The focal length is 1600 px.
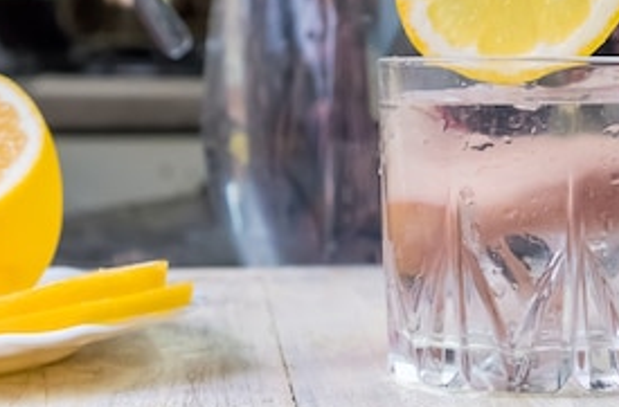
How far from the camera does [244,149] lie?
105cm

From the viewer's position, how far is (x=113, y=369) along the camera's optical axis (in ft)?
2.11

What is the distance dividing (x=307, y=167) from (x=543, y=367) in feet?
1.46

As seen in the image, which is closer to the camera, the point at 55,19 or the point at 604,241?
the point at 604,241

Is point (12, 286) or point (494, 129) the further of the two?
point (12, 286)

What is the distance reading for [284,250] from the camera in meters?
1.05

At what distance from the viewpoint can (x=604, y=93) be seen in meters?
0.58

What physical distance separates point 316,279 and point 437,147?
0.32m

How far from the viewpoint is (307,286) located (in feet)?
2.92

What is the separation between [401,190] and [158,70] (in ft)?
6.28

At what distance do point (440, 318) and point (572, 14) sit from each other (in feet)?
0.42

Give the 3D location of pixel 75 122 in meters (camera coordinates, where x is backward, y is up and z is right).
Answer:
(-2.35, 0.12, -0.34)

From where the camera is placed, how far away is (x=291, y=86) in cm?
102

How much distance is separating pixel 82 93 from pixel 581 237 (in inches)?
71.3

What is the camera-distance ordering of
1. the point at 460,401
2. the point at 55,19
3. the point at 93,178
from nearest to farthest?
the point at 460,401
the point at 93,178
the point at 55,19

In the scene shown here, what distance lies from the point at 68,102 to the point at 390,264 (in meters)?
1.74

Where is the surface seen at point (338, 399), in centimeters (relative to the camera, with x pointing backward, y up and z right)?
(-58, -7, 1)

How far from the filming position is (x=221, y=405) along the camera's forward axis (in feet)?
1.87

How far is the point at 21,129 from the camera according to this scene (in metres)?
0.75

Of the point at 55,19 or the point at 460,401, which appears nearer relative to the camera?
the point at 460,401

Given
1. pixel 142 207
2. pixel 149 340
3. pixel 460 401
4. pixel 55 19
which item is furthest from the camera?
pixel 55 19

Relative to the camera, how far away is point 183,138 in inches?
95.5

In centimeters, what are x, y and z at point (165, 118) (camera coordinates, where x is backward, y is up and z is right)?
(-240, 13, -21)
